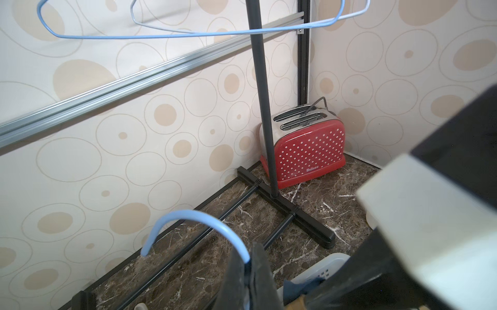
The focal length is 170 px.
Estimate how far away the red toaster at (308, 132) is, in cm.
55.9
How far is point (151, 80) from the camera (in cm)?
39.9
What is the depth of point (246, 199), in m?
0.614
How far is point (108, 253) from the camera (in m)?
0.524
